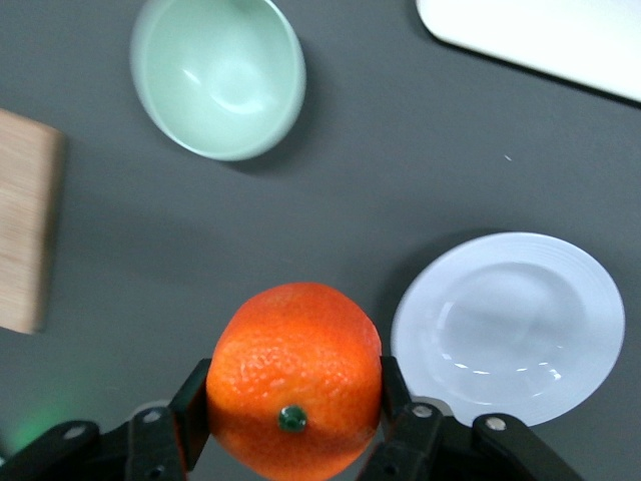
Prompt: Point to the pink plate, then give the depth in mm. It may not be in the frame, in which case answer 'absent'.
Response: absent

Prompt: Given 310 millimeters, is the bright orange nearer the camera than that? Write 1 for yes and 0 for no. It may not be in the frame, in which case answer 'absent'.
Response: 1

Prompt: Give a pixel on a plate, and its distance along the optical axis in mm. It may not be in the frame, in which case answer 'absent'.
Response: 508,329, 411 millimeters

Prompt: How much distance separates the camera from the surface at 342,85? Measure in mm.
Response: 358

